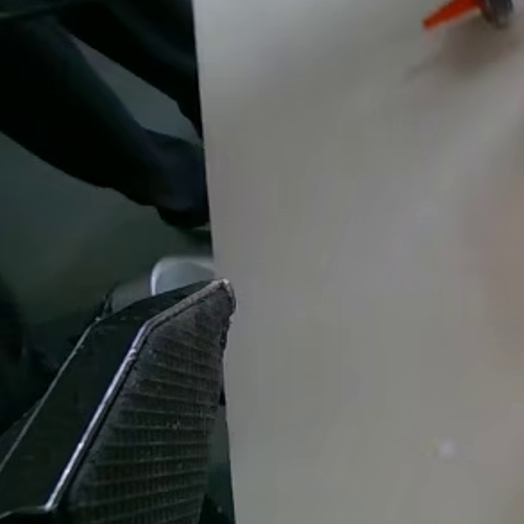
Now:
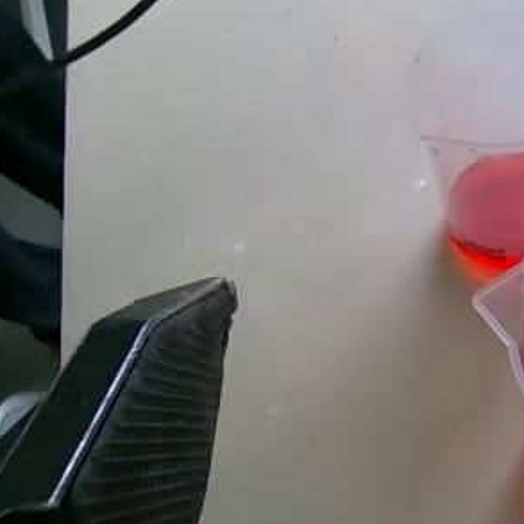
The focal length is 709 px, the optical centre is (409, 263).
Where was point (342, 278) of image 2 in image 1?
[461, 128]
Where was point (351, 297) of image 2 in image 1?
[470, 146]
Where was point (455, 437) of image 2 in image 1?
out of view
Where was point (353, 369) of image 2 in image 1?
[473, 210]
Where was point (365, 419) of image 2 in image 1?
[486, 254]
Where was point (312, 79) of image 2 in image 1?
out of view
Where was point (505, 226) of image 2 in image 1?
out of view
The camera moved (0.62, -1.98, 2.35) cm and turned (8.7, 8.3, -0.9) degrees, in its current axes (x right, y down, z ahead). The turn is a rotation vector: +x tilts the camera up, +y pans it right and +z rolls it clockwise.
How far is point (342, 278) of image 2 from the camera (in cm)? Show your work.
Match in image 1: (461, 128)
Lens distortion: small
Without the rotation = (461, 128) rotated by (-8.7, -8.3, 0.9) degrees = (359, 237)
Shift in y = 237 - 278 = -41 px
Pixels from centre = 237 - 263 = -26 px
Depth = (focal length × move down - pixels from centre × move ahead) / shift = (709 × (-1.98) - (-26) × 2.35) / (-41) = (-1403.82 - (-61.1)) / (-41) = -1342.72 / (-41) = 32.7 cm
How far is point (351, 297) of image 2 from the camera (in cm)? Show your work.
Match in image 1: (470, 146)
Lens distortion: small
Without the rotation = (470, 146) rotated by (-8.7, -8.3, 0.9) degrees = (368, 255)
Shift in y = 255 - 297 = -42 px
Pixels from centre = 255 - 263 = -8 px
Depth = (focal length × move down - pixels from centre × move ahead) / shift = (709 × (-1.98) - (-8) × 2.35) / (-42) = (-1403.82 - (-18.8)) / (-42) = -1385.02 / (-42) = 33.0 cm
